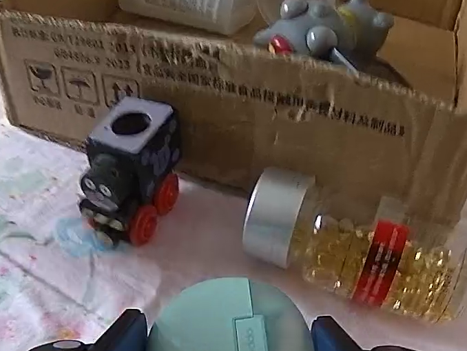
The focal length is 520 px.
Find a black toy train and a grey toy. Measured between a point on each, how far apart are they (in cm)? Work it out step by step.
Black toy train: at (134, 151), depth ≈ 20.2 cm
Grey toy: at (348, 32), depth ≈ 27.5 cm
Gap across the image ≈ 13.0 cm
Depth gap = 27.5 − 20.2 = 7.3 cm
Distance = √(gap across the image² + depth gap²) = √(13.0² + 7.3²) = 14.9 cm
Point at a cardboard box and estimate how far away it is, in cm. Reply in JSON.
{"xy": [65, 51], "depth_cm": 22.9}
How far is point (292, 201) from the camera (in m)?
0.20
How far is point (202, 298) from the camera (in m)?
0.13
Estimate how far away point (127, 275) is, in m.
0.22
